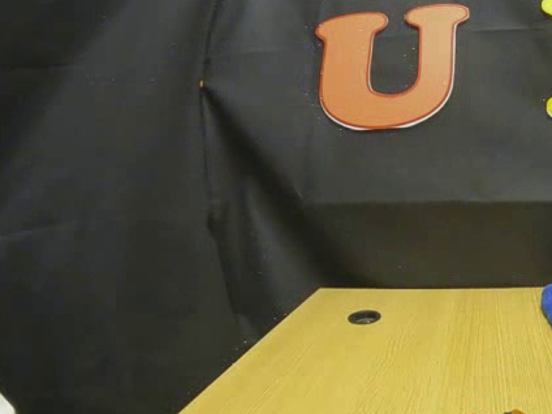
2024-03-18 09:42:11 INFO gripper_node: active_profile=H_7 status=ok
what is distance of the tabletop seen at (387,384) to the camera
~40.0 cm
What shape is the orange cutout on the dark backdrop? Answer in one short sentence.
It is shaped like a letter U.
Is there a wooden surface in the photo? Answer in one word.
Yes
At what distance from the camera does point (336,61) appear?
~76.3 cm
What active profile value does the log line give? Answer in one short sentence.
The active profile is H_7.
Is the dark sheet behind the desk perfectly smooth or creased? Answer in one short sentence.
The dark sheet is creased.
